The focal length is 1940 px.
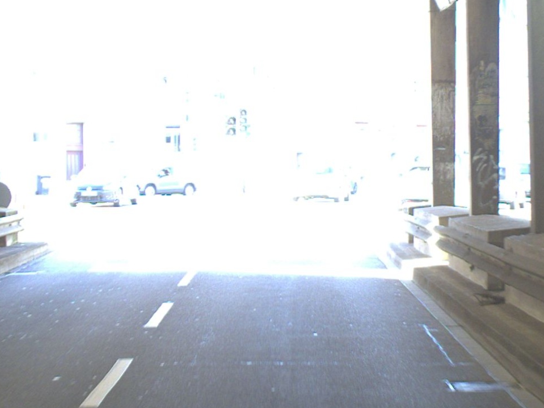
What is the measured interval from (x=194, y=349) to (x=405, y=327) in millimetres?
2881

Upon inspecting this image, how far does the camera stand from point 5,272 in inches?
1095

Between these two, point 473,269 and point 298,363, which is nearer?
point 298,363

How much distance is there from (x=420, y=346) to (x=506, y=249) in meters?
3.28

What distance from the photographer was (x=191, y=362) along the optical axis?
605 inches

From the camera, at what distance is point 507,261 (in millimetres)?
19619

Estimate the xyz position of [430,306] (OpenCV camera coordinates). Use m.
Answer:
(1.74, 1.11, 21.30)

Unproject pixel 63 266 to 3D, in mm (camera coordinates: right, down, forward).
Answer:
(-3252, 978, 30343)

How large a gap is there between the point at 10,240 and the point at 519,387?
18.0 m

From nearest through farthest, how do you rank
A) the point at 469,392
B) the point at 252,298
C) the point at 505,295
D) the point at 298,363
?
the point at 469,392 < the point at 298,363 < the point at 505,295 < the point at 252,298

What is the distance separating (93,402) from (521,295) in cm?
829

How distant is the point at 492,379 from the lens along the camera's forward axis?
47.2ft

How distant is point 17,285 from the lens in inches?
1037

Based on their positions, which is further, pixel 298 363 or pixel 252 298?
pixel 252 298

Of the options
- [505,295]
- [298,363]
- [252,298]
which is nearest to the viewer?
[298,363]

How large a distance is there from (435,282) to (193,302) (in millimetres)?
3988

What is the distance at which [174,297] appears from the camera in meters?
22.6

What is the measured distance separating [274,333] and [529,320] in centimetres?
242

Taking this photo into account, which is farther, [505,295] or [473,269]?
[473,269]

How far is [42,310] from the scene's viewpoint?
839 inches

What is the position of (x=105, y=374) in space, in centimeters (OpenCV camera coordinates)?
(-125, 127, 1464)

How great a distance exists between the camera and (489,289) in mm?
21221

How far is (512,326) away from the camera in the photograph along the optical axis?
655 inches
